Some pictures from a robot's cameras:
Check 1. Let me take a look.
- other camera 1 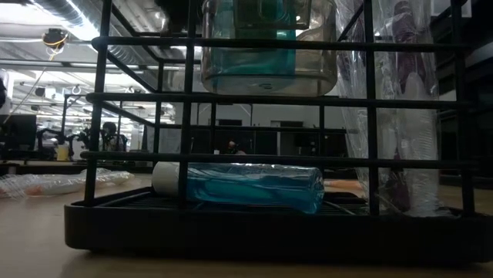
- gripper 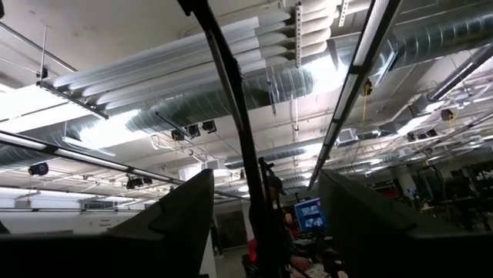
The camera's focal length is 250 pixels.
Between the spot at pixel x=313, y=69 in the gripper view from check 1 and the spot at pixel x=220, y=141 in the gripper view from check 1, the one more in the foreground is the spot at pixel x=313, y=69 in the gripper view from check 1.
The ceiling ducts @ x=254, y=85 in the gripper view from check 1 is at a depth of 8.8 feet.
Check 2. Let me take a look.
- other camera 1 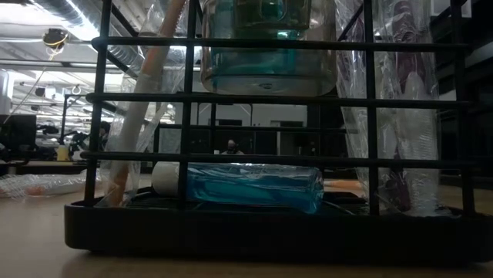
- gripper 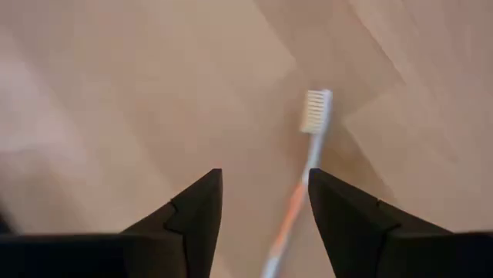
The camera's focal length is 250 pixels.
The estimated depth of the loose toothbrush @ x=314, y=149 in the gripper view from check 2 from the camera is 0.6 feet.
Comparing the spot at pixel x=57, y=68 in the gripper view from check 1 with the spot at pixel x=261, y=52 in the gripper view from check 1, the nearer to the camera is the spot at pixel x=261, y=52 in the gripper view from check 1.
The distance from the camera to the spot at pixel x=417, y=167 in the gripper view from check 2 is 0.5 feet.
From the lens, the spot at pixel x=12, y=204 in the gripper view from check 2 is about 0.8 feet away.
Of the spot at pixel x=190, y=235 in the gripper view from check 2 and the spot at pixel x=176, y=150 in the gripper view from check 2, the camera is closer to the spot at pixel x=190, y=235 in the gripper view from check 2.
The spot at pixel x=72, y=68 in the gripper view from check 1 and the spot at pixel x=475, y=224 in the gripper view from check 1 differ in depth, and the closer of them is the spot at pixel x=72, y=68 in the gripper view from check 1.
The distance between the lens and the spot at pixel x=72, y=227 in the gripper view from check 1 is 18.8 feet.
